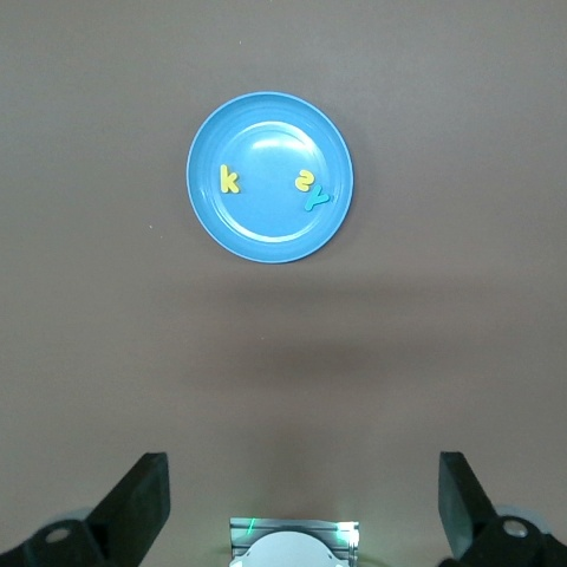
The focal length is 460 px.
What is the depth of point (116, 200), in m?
0.573
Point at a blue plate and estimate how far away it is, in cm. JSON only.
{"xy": [269, 232], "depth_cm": 57.3}
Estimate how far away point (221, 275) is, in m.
0.595
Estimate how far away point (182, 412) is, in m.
0.645
